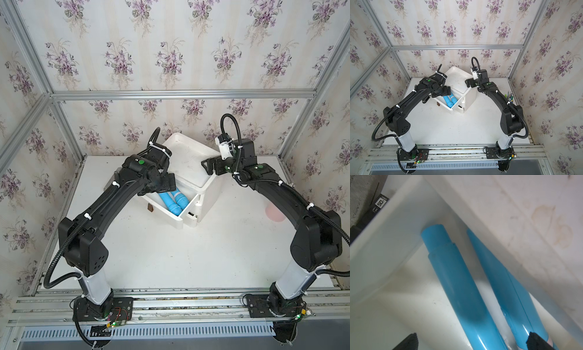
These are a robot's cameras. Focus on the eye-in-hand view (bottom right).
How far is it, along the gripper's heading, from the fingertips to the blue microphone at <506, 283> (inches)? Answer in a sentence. Moving straight along its axis, the tool tip reaches the level of the blue microphone at <506, 283> after 1.2 in.
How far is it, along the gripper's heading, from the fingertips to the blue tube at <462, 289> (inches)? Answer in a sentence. Moving straight along its axis, the tool tip reaches the level of the blue tube at <462, 289> after 1.1 in.
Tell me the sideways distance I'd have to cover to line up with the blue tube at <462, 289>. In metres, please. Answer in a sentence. The off-center distance of the blue tube at <462, 289> from the gripper centerline is 0.010 m left.
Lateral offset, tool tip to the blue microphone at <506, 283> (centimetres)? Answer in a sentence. Laterally, the blue microphone at <506, 283> lies away from the gripper tips by 3.1 cm right.
